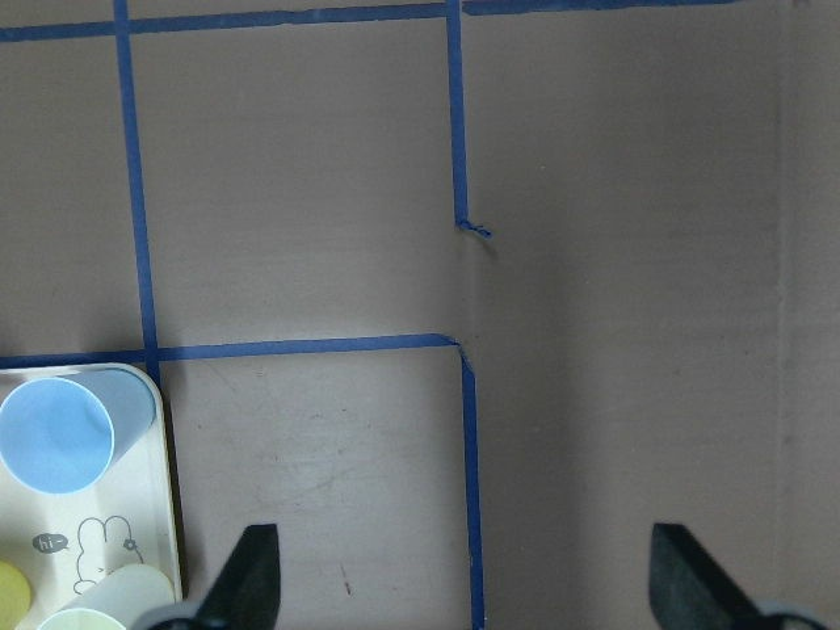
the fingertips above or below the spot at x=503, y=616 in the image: above
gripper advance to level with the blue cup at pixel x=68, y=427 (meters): 0.277
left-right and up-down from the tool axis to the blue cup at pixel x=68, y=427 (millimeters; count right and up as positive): (-273, -55)
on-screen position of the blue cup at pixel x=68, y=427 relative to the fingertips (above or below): above
